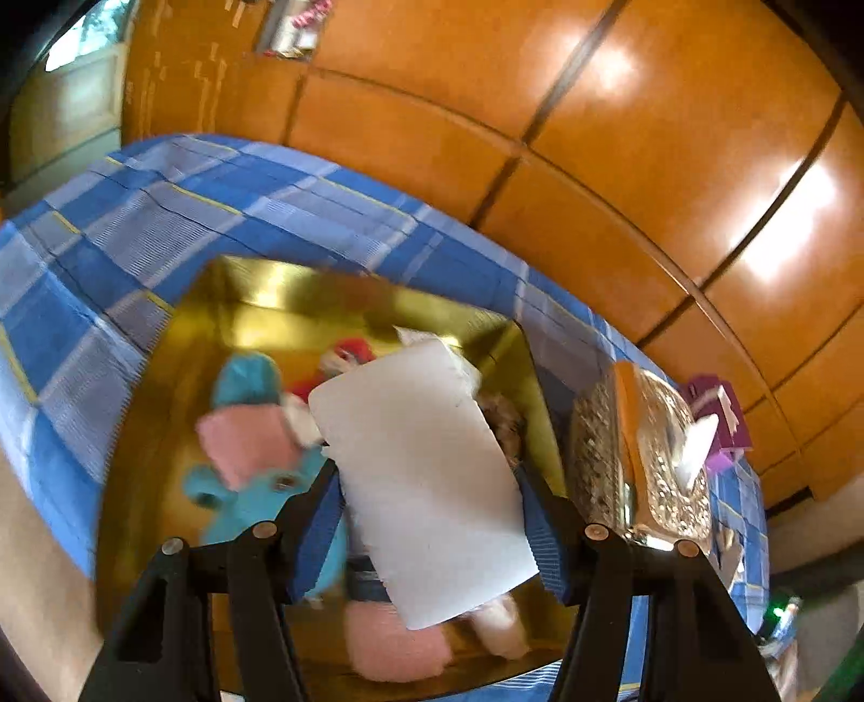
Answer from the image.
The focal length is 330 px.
Operator: Which of the white foam block seen at (430, 488) and the purple box seen at (706, 393) is at the front, depth-wise?
Robot: the white foam block
Operator: Quick check: width of the white foam block seen at (430, 488)? A rough figure will do.
Robot: 2 inches
Operator: Please report the distance between the lens and the blue plaid cloth seen at (280, 206). A rough figure will do.
Robot: 14 inches
